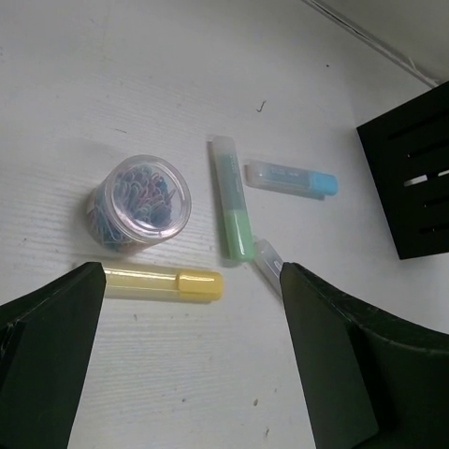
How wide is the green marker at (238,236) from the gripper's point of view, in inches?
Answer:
About 0.8 inches.
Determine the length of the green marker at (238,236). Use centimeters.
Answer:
About 11.8 centimeters.
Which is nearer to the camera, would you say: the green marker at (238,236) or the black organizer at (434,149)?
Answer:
The green marker.
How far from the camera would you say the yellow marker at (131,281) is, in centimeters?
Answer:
About 26.4 centimeters.
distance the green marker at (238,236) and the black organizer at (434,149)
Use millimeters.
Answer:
About 278 millimeters.
